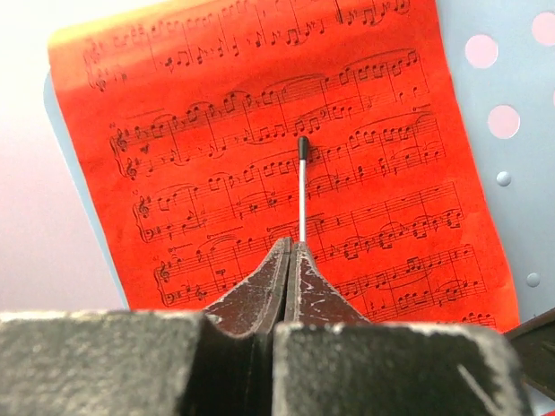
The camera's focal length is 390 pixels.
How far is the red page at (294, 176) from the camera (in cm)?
22.4
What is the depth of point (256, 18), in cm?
21.7
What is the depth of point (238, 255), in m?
0.221
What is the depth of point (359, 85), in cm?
22.1
